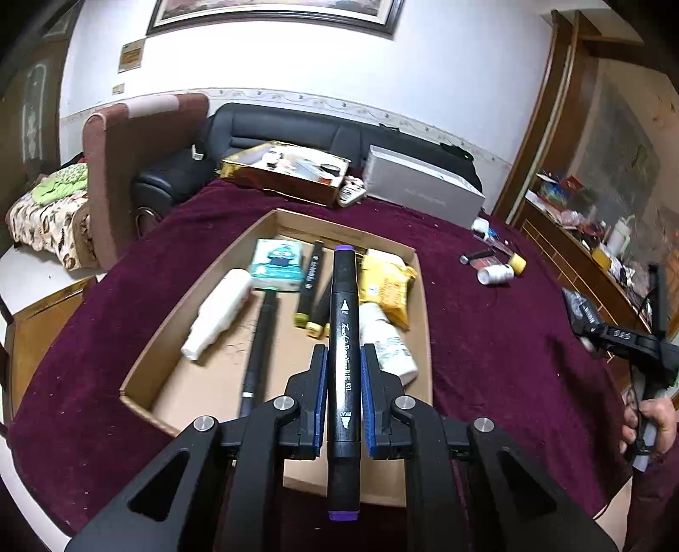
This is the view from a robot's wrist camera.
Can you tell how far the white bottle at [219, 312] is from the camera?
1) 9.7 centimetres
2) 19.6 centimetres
2
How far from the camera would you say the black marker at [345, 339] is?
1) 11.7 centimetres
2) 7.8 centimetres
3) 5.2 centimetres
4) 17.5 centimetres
1
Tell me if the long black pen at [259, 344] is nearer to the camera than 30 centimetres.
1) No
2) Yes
2
